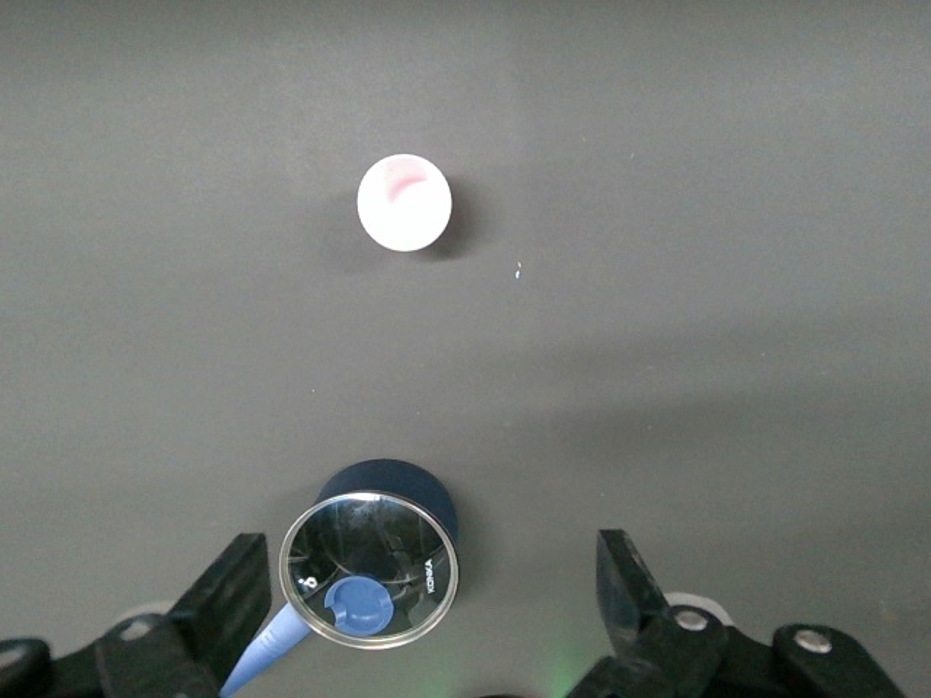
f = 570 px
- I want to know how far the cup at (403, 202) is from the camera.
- 0.47 m
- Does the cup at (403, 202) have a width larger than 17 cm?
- No
